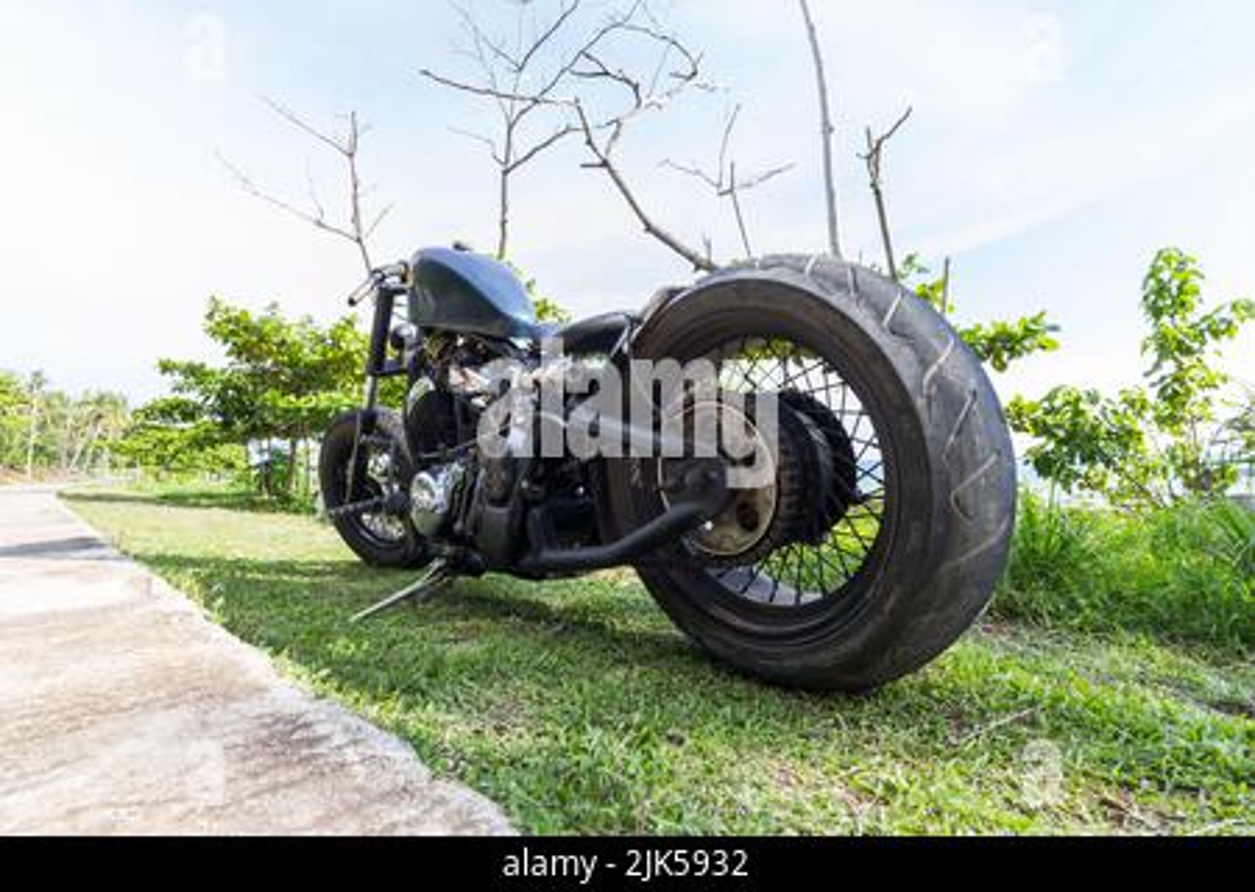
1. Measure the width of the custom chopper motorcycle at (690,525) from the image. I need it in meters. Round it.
0.7 m
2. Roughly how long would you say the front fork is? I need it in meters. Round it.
0.8 m
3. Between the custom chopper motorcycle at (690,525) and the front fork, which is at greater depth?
The front fork
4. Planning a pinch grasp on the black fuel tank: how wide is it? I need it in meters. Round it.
0.2 m
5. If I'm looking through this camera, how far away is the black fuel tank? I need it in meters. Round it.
2.3 m
